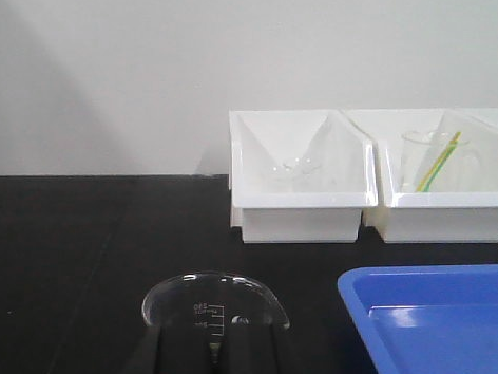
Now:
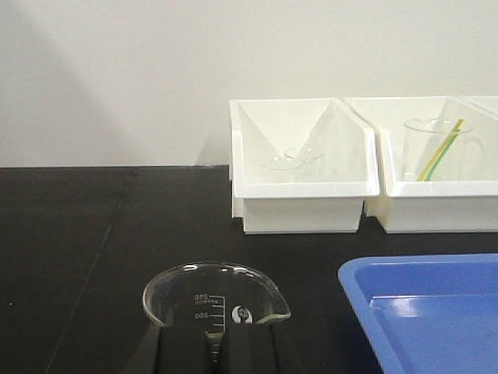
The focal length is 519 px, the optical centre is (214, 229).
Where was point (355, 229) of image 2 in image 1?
[353, 239]
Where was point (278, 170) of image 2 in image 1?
[277, 180]
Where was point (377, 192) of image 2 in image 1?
[375, 203]
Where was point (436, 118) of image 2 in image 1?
[434, 130]
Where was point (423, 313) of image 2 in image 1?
[422, 323]
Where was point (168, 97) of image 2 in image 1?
[168, 107]
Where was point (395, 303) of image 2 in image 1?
[394, 313]
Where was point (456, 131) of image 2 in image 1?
[454, 143]
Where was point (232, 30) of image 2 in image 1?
[232, 41]
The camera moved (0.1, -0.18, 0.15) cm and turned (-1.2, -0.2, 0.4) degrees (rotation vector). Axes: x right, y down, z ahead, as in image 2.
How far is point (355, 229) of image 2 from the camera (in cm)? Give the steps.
Same point in image 1: (353, 239)
Lens distortion: small
With the camera's turn undone = (353, 239) rotated by (1.2, 0.2, -0.4) degrees = (355, 227)
Parallax in y = 227 − 229 = -2 px, too small to triangulate
Depth ≈ 57.7 cm
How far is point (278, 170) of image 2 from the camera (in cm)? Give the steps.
Same point in image 1: (277, 180)
Lens distortion: small
With the camera's turn undone = (277, 180) rotated by (1.2, 0.2, -0.4) degrees = (279, 169)
Parallax in x = 279 − 278 = 1 px, too small to triangulate
Depth ≈ 70.4 cm
